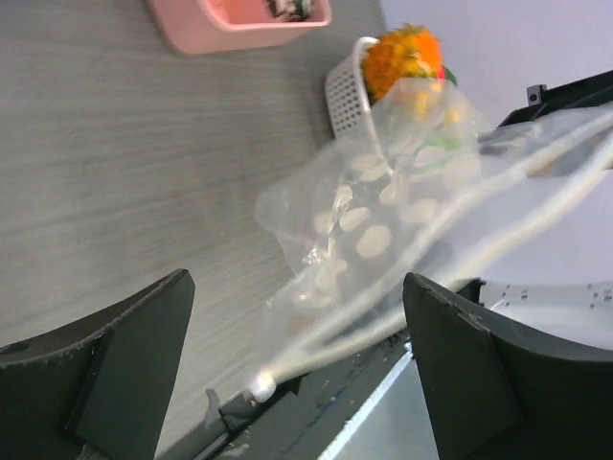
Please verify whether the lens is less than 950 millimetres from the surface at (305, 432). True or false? true
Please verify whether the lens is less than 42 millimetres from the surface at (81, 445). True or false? false
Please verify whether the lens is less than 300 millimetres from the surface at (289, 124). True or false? false
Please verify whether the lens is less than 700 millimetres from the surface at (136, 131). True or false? true
